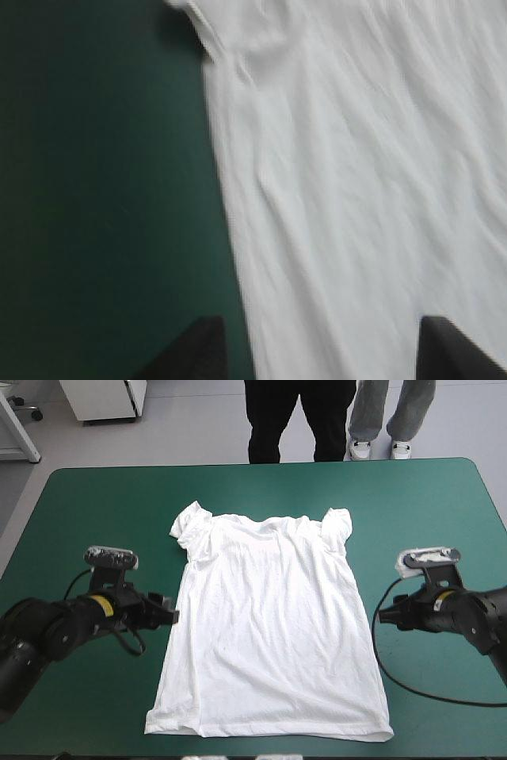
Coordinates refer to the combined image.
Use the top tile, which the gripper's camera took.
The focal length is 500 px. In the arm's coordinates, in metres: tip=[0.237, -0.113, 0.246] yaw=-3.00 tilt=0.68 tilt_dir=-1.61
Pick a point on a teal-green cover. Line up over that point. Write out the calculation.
Teal-green cover: at (102, 184)
Going straight down, the gripper lands at: (284, 366)
Offset right in the image ≈ -0.107 m
Offset up in the image ≈ 0.107 m
Image right, in the arm's axes = (cos(yaw), sin(yaw)) = (cos(-3.00), sin(-3.00)) = (-0.990, -0.141)
Image up, in the arm's axes = (-sin(yaw), cos(yaw)) = (0.141, -0.990)
Move = offset right · image right + offset up · image up = -0.107 · (-0.990, -0.141) + 0.107 · (0.141, -0.990) = (0.121, -0.091) m
New position = tip + move = (0.237, -0.113) + (0.121, -0.091) = (0.358, -0.204) m
Distance to move = √(0.121² + (-0.091)²) = 0.151 m
Lined up before the move (within 0.02 m)? 0.151 ≥ 0.02, so no
